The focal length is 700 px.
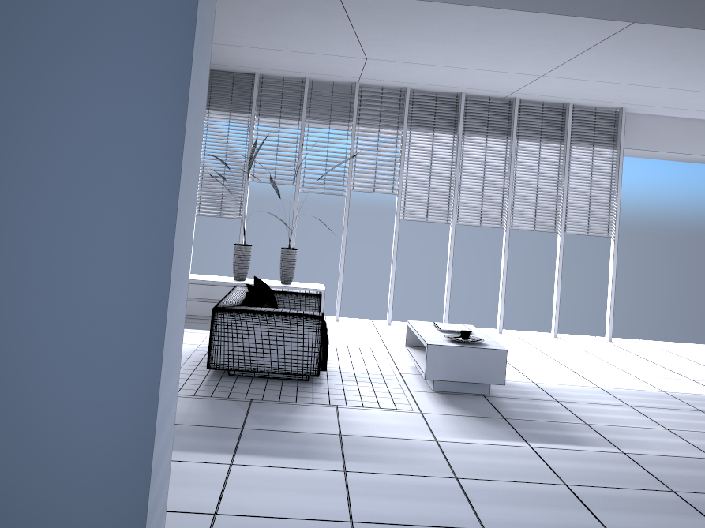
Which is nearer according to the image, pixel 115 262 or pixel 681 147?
pixel 115 262

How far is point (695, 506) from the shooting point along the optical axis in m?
3.81

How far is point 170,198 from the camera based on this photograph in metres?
2.61

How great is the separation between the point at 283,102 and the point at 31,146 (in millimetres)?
6656

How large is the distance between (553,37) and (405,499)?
4.15 metres

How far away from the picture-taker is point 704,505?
3.84 meters

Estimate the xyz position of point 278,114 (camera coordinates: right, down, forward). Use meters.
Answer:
(-0.98, -1.96, 9.00)

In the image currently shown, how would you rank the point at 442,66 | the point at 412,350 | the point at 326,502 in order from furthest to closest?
the point at 442,66 > the point at 412,350 > the point at 326,502

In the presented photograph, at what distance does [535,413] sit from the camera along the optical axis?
5.36 m

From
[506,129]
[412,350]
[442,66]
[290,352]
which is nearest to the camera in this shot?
[290,352]

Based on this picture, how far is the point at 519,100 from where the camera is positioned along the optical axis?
9.07 meters

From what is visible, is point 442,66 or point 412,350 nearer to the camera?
point 412,350

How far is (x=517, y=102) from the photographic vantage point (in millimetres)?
8851

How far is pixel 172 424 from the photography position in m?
2.62

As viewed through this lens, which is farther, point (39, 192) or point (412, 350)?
point (412, 350)

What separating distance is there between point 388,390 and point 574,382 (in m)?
1.96

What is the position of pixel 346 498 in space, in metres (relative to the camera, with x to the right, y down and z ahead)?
(-0.03, 1.12, 3.54)

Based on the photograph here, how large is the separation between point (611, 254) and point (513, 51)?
3742mm

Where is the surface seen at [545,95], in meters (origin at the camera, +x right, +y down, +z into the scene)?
(2.44, -2.12, 8.59)

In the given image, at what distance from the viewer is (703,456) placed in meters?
4.67

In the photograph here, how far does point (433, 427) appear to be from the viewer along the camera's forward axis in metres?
4.81

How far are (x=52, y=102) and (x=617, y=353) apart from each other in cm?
730

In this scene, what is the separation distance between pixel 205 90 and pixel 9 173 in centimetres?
79
